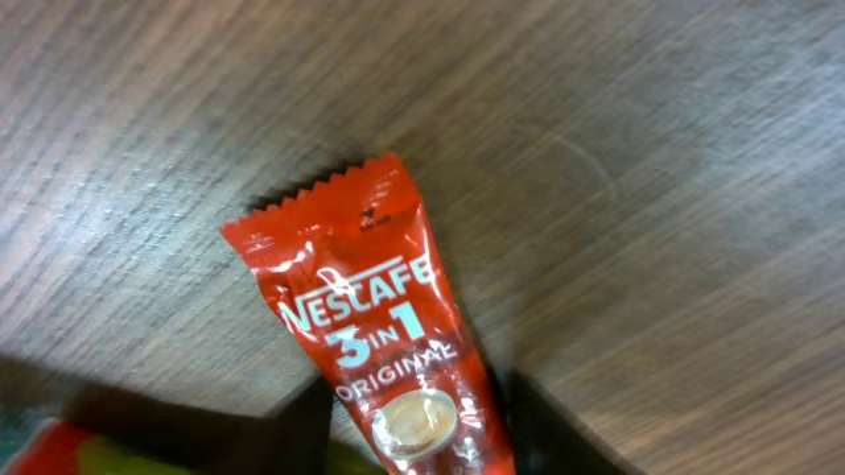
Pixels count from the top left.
What horizontal-and-vertical displacement aligns the gripper with the red-and-white packet at (336,250), in centimeters? A rough figure will do. Answer: 1 centimetre left / 4 centimetres up
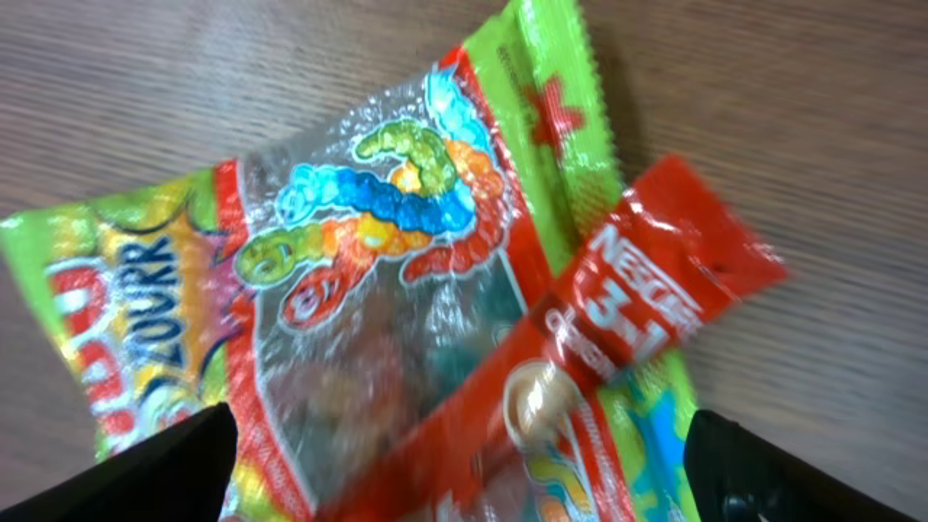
What horizontal-and-vertical displacement aligns the gripper with the red-and-white packet at (672,261), in centimeters? A rough figure will do. Answer: 4 centimetres right / 3 centimetres up
